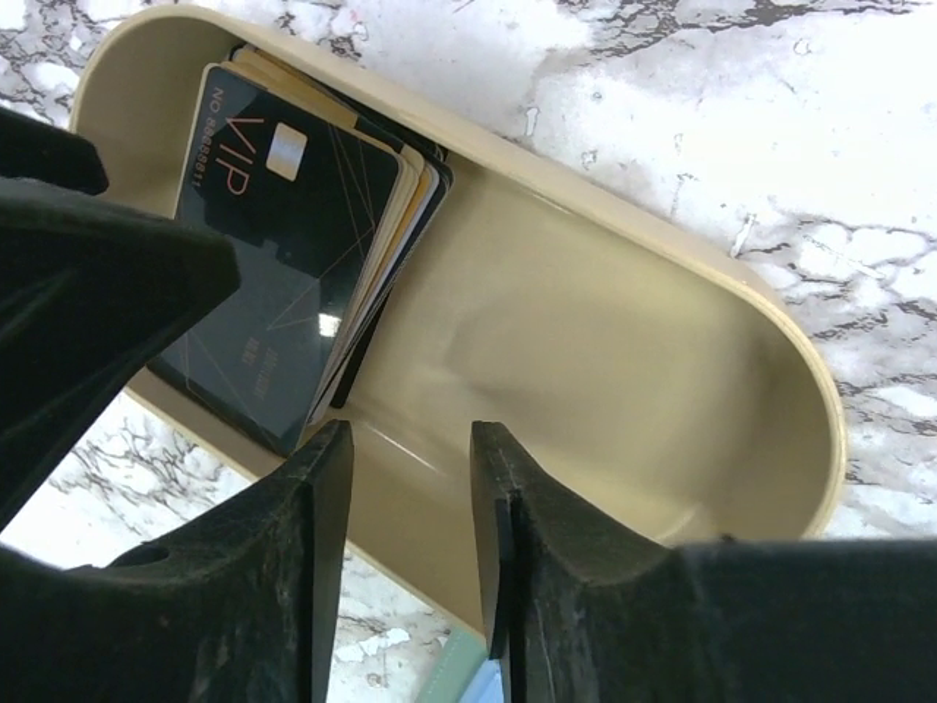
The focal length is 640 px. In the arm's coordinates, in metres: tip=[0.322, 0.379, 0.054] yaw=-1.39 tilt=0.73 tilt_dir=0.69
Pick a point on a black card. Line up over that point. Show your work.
Black card: at (289, 183)
Where the gripper would land: (470, 388)
Offset right in the picture ≈ -0.031 m
Offset up in the picture ≈ 0.057 m
Picture right, in the arm's axes = (cos(yaw), sin(yaw)) = (cos(-1.39), sin(-1.39)) = (0.180, -0.984)
Picture up, in the arm's axes = (-sin(yaw), cos(yaw)) = (0.984, 0.180)
Move = offset right × picture right + offset up × picture up = -0.031 × (0.180, -0.984) + 0.057 × (0.984, 0.180) = (0.051, 0.041) m
New position = tip + move = (0.322, 0.379) + (0.051, 0.041) = (0.373, 0.420) m
Distance to move = √(0.051² + 0.041²) = 0.065 m
Already lined up (within 0.02 m)? 0.065 ≥ 0.02, so no
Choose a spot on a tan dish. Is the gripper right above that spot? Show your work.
Tan dish: at (577, 328)
Where the gripper would land: (470, 388)
Offset right in the picture ≈ 0.030 m
Offset up in the picture ≈ 0.020 m
Picture right, in the arm's axes = (cos(yaw), sin(yaw)) = (cos(-1.39), sin(-1.39)) = (0.180, -0.984)
Picture up, in the arm's axes = (-sin(yaw), cos(yaw)) = (0.984, 0.180)
Move = offset right × picture right + offset up × picture up = 0.030 × (0.180, -0.984) + 0.020 × (0.984, 0.180) = (0.025, -0.026) m
New position = tip + move = (0.322, 0.379) + (0.025, -0.026) = (0.347, 0.353) m
Distance to move = √(0.025² + (-0.026)²) = 0.036 m
Lined up (within 0.02 m)? 0.036 ≥ 0.02, so no
